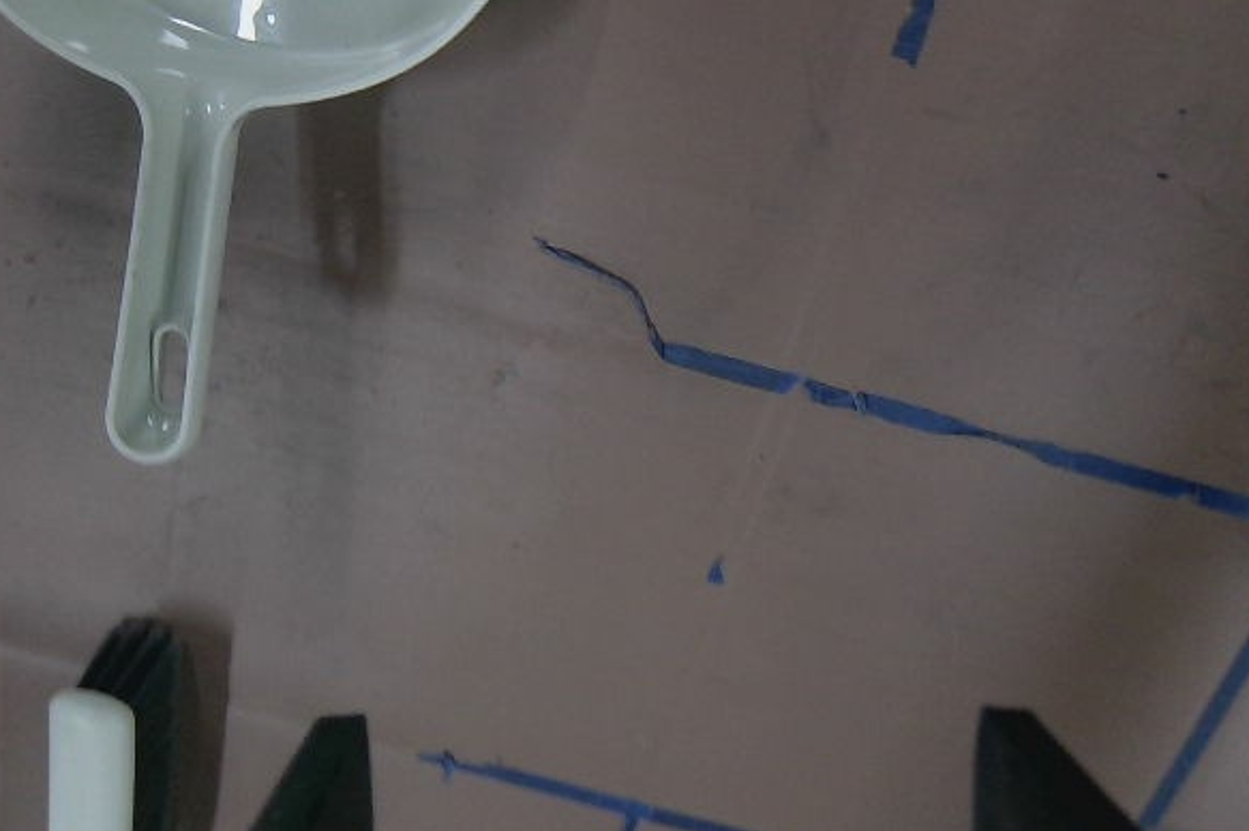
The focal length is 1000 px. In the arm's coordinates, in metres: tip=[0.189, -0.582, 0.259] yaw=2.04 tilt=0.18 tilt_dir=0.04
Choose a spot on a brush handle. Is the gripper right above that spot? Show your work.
Brush handle: pixel (88, 720)
Spot straight below the gripper: (671, 341)
Offset right in the image ≈ -0.258 m
Offset up in the image ≈ -0.160 m
Image right, in the arm's axes = (cos(yaw), sin(yaw)) = (cos(2.04), sin(2.04)) = (-0.452, 0.892)
Image up, in the arm's axes = (-sin(yaw), cos(yaw)) = (-0.892, -0.452)
Move = offset right × image right + offset up × image up = -0.258 × (-0.452, 0.892) + (-0.160) × (-0.892, -0.452) = (0.259, -0.158) m
Goal = tip + move = (0.189, -0.582) + (0.259, -0.158) = (0.448, -0.740) m
Length of the move = √(0.259² + (-0.158)²) = 0.303 m
Lined up (within 0.02 m)? 0.303 ≥ 0.02, so no
